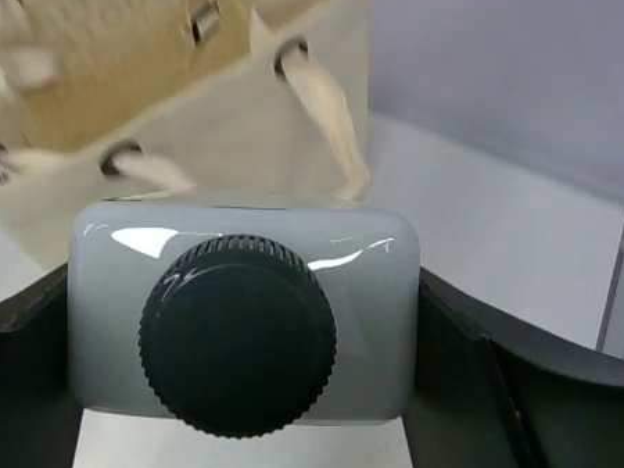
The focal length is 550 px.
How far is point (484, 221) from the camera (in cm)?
69.4
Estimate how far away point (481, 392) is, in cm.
8.2
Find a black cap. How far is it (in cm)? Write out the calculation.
Location: (239, 332)
Opposite edges: (168, 408), (308, 268)
Span in pixels = √((308 - 168)² + (408 - 268)²) = 198 px
True span ≈ 3.4 cm
Depth = focal length · true span / span in pixels = 550 · 3.4 / 198 = 9.4 cm
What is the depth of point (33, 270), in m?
0.687
